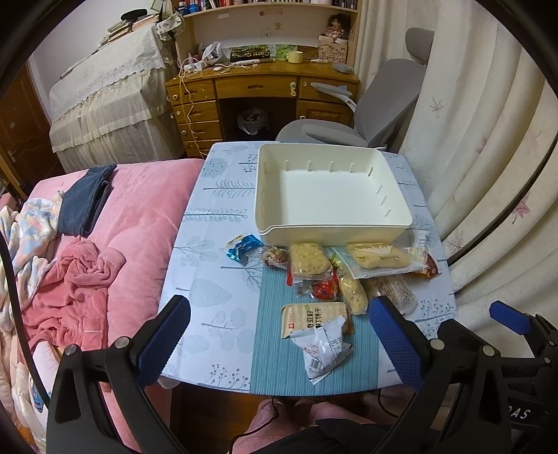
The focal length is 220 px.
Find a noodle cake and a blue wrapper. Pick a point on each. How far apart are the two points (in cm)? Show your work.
Noodle cake: at (309, 262), depth ≈ 34.8 cm
Blue wrapper: at (241, 248), depth ≈ 41.8 cm
Difference in the image plane ≈ 12.5 cm
Depth difference = 41.8 − 34.8 = 7.0 cm
Straight-line distance = √(difference in the image plane² + depth difference²) = √(12.5² + 7.0²) = 14.3 cm
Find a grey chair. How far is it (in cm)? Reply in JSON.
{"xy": [384, 105], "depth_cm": 66.2}
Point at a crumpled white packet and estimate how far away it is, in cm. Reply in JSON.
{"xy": [323, 351], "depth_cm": 28.1}
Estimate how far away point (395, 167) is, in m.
0.593
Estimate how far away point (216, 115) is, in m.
1.197
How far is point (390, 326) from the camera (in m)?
0.085
